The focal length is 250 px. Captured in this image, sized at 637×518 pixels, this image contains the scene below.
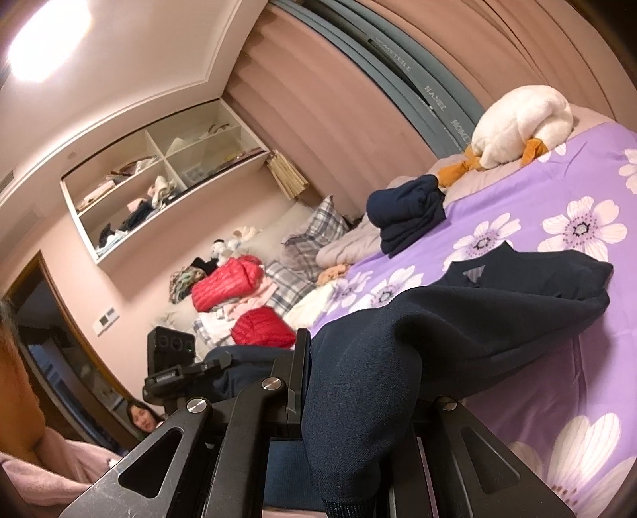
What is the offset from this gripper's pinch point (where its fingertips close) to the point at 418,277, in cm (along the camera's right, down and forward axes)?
(28.8, -2.4, 53.6)

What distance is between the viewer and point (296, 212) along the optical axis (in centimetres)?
199.4

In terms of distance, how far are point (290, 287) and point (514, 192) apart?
110.0 cm

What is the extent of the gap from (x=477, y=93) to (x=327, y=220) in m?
1.273

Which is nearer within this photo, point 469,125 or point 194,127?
point 469,125

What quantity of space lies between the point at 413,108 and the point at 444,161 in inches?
14.53

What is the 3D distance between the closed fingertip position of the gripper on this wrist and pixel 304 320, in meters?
0.865

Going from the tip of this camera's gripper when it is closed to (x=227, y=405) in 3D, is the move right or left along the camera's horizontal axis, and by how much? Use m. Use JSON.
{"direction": "left", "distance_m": 0.032}

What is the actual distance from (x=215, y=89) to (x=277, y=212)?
1.396 metres

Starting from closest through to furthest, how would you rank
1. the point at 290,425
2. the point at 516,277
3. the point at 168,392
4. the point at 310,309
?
the point at 290,425 → the point at 168,392 → the point at 516,277 → the point at 310,309

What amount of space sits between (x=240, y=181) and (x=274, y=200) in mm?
350

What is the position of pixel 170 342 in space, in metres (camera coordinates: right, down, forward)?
(-0.225, 0.106, 0.317)

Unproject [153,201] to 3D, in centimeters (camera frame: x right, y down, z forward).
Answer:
(-116.6, -50.4, 140.7)

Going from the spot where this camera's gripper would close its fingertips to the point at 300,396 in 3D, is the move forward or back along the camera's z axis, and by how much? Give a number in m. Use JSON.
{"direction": "back", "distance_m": 0.053}

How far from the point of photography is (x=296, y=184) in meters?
1.899

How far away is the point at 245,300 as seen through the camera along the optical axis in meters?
1.197

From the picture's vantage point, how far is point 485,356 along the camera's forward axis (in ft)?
0.273

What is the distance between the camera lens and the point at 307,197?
208.7 centimetres

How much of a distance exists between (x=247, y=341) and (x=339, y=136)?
1482mm

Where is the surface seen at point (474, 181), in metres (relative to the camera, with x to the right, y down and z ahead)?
(0.560, -0.328, 0.705)

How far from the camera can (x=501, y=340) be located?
87 millimetres

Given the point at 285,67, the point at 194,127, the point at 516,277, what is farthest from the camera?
the point at 194,127

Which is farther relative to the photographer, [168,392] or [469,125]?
[469,125]

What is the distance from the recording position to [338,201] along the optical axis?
195.4cm

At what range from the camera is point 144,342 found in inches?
52.31

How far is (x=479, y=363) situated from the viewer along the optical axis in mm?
83

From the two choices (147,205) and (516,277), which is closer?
(516,277)
